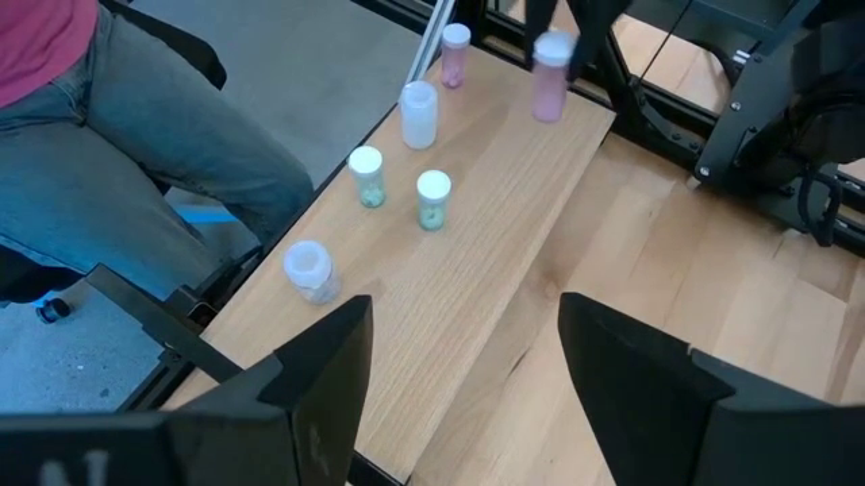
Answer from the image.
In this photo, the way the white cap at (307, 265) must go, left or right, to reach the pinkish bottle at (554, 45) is right.
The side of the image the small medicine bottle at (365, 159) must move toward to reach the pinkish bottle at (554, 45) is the right.
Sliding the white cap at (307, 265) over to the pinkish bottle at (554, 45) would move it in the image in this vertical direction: up.
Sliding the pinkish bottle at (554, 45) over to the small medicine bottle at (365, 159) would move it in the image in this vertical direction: down.
